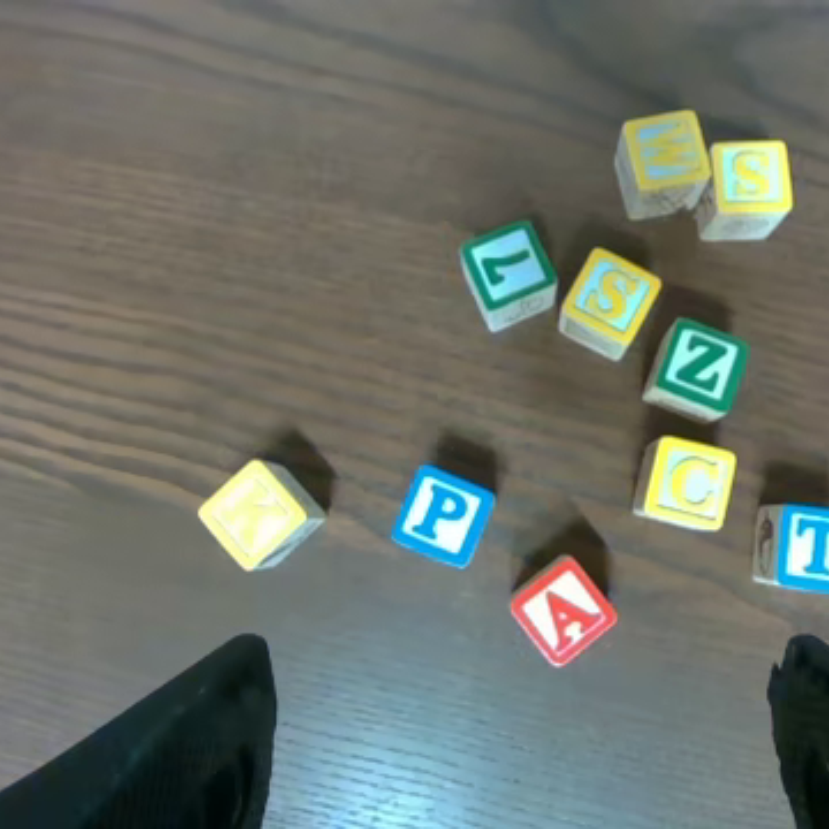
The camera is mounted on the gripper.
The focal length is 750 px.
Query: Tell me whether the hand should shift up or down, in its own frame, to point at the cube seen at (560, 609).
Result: down
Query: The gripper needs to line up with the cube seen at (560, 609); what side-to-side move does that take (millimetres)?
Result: right 16 mm
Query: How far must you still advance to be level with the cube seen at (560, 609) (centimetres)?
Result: 14.2 cm
